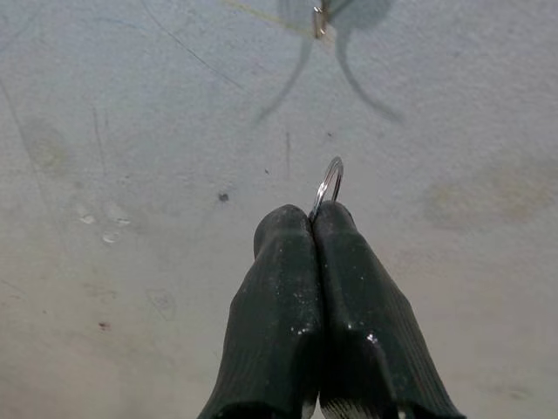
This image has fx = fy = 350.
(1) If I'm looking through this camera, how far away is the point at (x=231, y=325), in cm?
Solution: 6.2 centimetres.
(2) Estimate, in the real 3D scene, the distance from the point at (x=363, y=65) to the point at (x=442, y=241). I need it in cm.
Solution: 12.0 centimetres.
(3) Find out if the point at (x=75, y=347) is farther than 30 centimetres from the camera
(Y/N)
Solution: Y.
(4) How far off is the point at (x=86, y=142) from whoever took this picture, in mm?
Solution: 283 millimetres.
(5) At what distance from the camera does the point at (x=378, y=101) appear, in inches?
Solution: 7.9 inches.
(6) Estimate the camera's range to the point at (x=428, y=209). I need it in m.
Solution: 0.219 metres.
